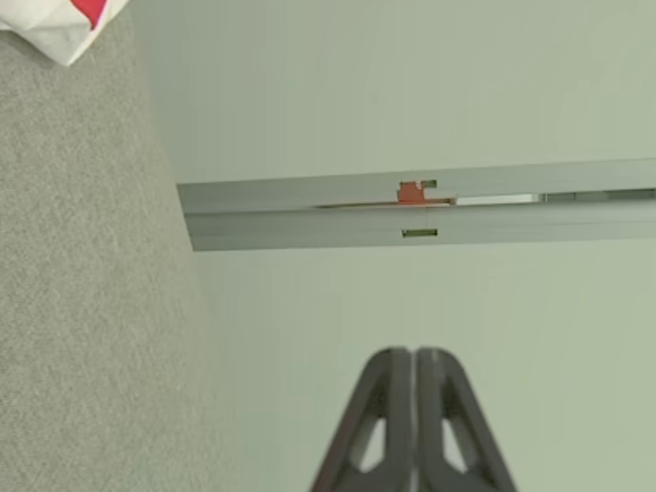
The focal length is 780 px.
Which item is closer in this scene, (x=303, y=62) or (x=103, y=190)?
(x=103, y=190)

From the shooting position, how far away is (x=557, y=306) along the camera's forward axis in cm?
78.2

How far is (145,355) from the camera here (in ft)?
1.18

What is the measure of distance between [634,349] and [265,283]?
0.40 metres

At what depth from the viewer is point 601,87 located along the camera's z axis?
683mm

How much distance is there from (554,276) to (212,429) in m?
0.45

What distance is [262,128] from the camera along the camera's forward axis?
0.74 m

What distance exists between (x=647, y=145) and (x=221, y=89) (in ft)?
1.29

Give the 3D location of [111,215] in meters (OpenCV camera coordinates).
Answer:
(-0.091, -0.013, 0.338)

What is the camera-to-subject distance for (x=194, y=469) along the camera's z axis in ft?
1.34

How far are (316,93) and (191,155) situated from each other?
13.6 centimetres

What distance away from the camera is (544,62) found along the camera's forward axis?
2.227ft

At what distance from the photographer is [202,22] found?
70.0 centimetres

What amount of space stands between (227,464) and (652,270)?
496 mm

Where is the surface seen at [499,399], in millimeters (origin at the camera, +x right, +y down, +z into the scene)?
(195, 171, 838)

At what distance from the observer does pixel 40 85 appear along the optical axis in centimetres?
29.1

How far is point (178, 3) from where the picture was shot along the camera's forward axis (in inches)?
27.44

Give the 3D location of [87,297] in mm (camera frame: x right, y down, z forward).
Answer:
(-93, 20, 309)

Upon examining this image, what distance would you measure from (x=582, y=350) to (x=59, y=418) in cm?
64.2
